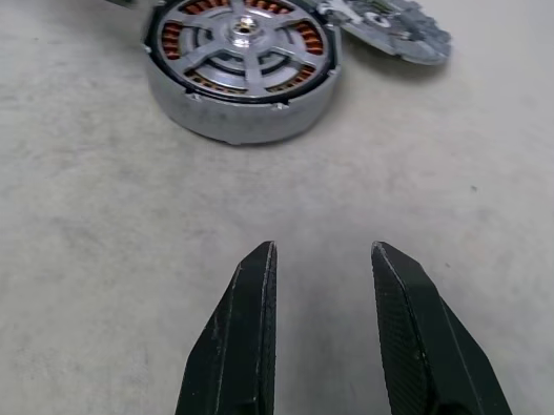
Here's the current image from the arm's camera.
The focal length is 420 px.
What depth does the camera see pixel x=437, y=397 at?

That's 2.4 in.

Depth to pixel x=438, y=90, please.

Somewhere near 9.0 in.

Is pixel x=136, y=376 less than 10 in from the camera?

Yes

Compare pixel x=522, y=351 with pixel x=284, y=80: which one is closer to the camera?

I'd say pixel x=522, y=351.

Roughly how far is pixel x=284, y=80 from pixel x=522, y=351 in the actual scene?

Around 5.6 in, point to point.

Depth order question: does pixel x=169, y=166 come after pixel x=85, y=310 going away from the camera?

Yes

